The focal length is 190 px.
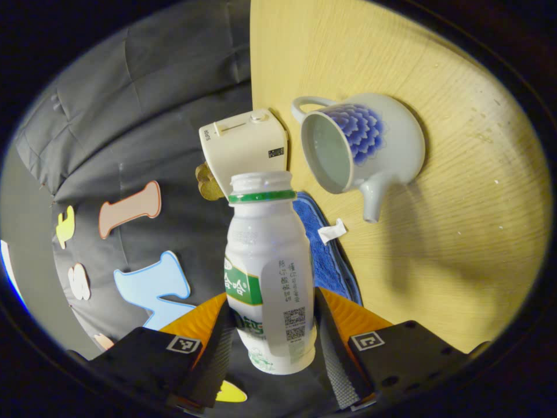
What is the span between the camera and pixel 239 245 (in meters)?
0.093

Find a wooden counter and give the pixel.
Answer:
[451,192]

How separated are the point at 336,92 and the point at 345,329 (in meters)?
0.238

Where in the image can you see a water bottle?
(268, 267)

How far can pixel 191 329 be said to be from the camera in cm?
7.2

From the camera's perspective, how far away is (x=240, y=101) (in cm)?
52.6

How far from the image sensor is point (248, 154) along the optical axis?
295 mm

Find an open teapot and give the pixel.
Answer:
[363,146]

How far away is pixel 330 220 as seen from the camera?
1.000 ft

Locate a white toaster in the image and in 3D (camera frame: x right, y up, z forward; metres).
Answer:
[245, 146], at (-0.054, 0.118, 0.285)

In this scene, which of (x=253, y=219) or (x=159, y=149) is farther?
(x=159, y=149)

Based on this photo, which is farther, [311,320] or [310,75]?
[310,75]

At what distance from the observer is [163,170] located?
1.702 ft

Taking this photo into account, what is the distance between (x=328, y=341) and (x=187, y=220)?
477 mm

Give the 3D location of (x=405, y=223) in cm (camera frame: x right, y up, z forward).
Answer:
(12.6, -1.5, 15.2)

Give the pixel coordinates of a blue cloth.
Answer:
(326,256)

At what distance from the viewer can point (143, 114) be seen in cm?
42.3

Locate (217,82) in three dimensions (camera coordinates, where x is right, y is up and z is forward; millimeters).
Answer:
(-188, 458, 433)

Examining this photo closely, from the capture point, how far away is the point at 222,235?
0.451 metres

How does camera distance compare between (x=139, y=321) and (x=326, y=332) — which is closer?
(x=326, y=332)

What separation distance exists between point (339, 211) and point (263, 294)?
22.0 cm

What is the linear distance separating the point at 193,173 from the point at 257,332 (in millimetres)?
536
